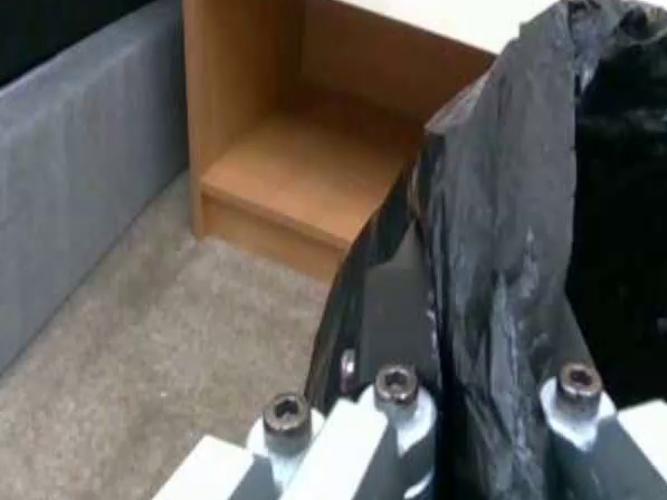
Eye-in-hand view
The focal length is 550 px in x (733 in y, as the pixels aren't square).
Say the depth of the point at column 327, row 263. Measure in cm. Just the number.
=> 68.7
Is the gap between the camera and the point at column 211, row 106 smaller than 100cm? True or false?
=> true
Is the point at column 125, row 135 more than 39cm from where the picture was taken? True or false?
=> true
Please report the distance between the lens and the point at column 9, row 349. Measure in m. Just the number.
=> 0.561
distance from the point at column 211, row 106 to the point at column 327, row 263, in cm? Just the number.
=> 19.9
